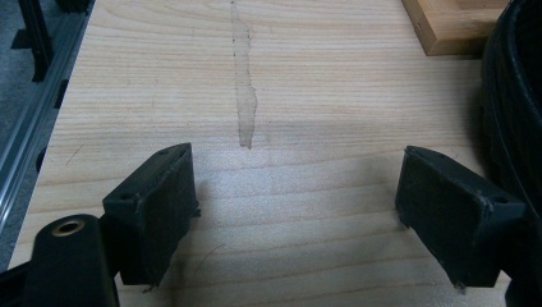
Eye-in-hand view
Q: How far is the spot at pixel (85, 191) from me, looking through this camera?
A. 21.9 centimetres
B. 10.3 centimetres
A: B
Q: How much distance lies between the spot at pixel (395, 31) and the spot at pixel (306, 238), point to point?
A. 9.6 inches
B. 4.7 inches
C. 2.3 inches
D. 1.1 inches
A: B
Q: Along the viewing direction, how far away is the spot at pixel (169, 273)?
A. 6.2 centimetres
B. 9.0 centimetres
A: B
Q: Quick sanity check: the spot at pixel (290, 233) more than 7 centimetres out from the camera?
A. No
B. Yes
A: B
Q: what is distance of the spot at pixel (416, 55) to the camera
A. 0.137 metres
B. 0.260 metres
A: A
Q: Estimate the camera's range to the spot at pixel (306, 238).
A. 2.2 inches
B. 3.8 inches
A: B
